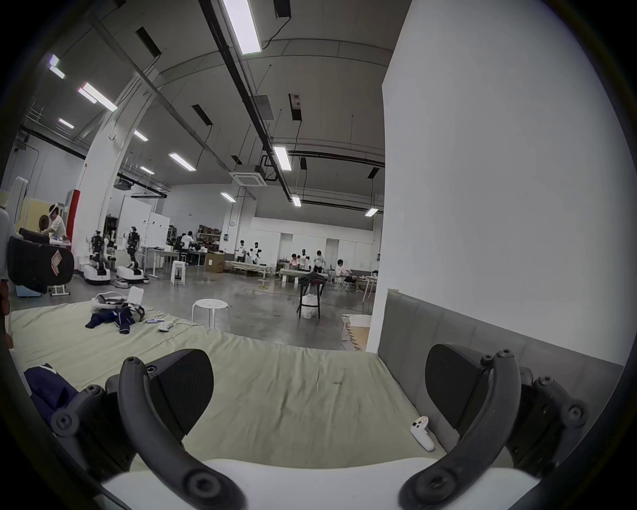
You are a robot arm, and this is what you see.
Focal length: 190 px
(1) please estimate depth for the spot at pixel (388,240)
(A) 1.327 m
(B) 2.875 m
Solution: A
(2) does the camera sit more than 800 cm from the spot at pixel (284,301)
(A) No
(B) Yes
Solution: A
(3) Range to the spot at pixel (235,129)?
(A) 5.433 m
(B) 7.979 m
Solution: A
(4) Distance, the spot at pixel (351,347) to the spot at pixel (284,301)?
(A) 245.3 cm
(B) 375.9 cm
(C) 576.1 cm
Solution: A
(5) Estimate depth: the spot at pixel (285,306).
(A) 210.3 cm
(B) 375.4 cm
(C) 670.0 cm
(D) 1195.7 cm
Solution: B
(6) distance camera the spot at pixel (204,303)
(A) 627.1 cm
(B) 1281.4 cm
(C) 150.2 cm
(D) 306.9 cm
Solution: C
